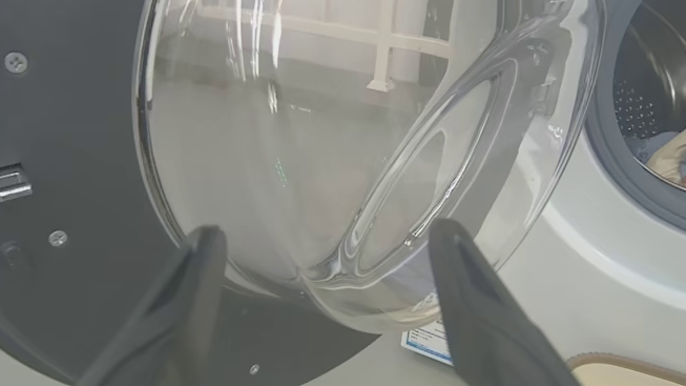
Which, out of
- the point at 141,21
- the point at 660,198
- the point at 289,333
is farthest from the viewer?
the point at 660,198

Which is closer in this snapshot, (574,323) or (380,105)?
(380,105)

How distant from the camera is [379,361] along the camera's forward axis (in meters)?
0.717

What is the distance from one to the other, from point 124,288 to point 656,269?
513 mm

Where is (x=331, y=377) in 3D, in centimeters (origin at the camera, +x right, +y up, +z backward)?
(-1.5, -24.1, -69.3)

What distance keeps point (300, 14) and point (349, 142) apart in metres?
0.063

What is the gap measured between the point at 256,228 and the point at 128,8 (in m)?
0.105

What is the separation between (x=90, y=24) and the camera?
173mm

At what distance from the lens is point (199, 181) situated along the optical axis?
22.4 centimetres

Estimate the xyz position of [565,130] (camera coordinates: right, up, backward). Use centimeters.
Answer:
(14.6, 4.0, -33.1)

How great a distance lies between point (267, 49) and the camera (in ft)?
0.692

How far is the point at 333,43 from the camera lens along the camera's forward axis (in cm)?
22.4

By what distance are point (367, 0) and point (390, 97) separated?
0.159 feet

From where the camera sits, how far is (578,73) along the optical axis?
31.5 cm

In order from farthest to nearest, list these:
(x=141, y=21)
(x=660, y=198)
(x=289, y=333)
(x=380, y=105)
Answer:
(x=660, y=198), (x=289, y=333), (x=380, y=105), (x=141, y=21)

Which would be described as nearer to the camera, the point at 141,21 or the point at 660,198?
the point at 141,21

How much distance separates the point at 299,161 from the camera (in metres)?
0.228

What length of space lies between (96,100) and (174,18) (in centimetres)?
4.3

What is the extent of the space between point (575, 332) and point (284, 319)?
15.38 inches

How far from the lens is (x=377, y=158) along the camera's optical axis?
25.3 centimetres

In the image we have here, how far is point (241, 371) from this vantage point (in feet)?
1.119

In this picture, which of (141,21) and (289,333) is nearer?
(141,21)

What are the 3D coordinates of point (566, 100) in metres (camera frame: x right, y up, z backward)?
(0.144, 0.059, -0.323)
